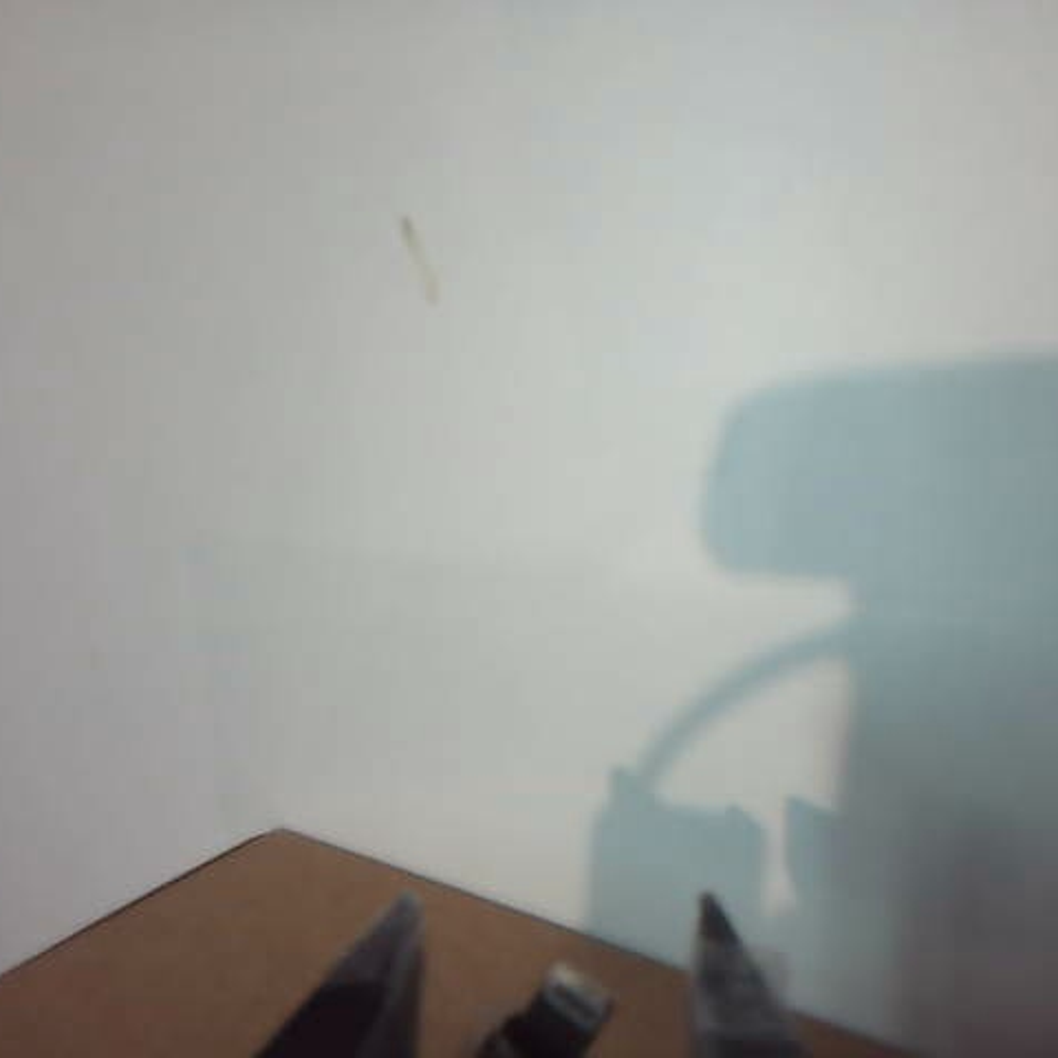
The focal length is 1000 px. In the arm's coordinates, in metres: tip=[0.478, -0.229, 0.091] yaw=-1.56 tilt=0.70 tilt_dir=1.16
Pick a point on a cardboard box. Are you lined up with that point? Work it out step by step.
Cardboard box: at (199, 959)
Going straight down, the gripper lands at: (807, 756)
Error right in the picture ≈ -0.075 m
Error up in the picture ≈ -0.039 m
Picture right, in the arm's axes = (cos(yaw), sin(yaw)) = (cos(-1.56), sin(-1.56)) = (0.011, -1.000)
Picture up, in the arm's axes = (-sin(yaw), cos(yaw)) = (1.000, 0.011)
Move = error right · picture right + error up · picture up = -0.075 · (0.011, -1.000) + (-0.039) · (1.000, 0.011) = (-0.040, 0.075) m
Target = tip + move = (0.478, -0.229) + (-0.040, 0.075) = (0.438, -0.154) m
Length of the move = √((-0.040)² + 0.075²) = 0.085 m
Lined up (within 0.02 m)? 0.085 ≥ 0.02, so no
